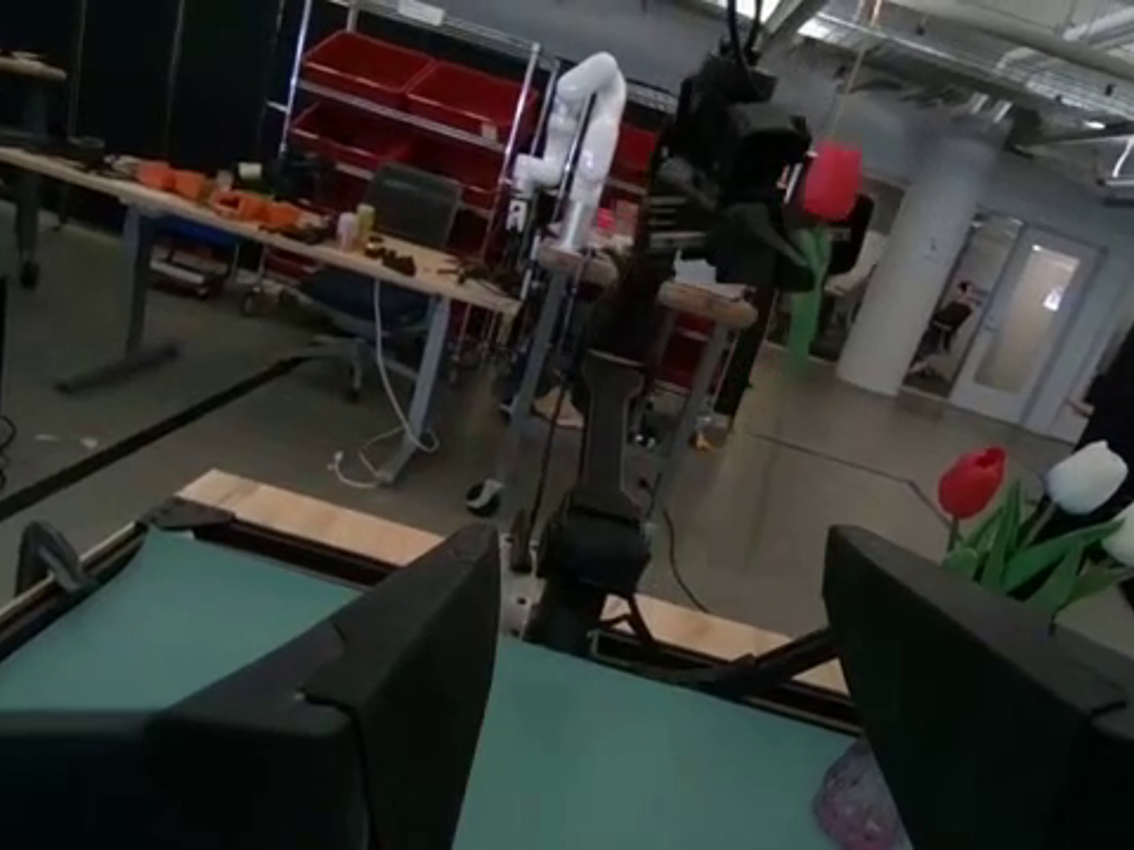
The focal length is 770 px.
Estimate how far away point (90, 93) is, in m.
4.259
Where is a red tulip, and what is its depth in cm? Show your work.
Position in the image: (972, 480)
Edge pixels: (945, 510), (1004, 452)
Apparent size = sqrt((1004 - 945)**2 + (510 - 452)**2) = 83 px
Actual size ~ 4.9 cm
Depth = focal length * actual size / apparent size = 770 * 4.9 / 83 = 45.5 cm
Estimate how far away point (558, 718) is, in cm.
59.5
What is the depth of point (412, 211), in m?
3.431
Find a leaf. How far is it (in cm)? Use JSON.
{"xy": [1040, 556], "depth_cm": 49.6}
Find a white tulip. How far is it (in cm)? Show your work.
Position in the image: (1083, 480)
Edge pixels: (1059, 505), (1111, 453)
Apparent size = sqrt((1111 - 1059)**2 + (505 - 453)**2) = 74 px
Actual size ~ 4.5 cm
Depth = focal length * actual size / apparent size = 770 * 4.5 / 74 = 46.8 cm
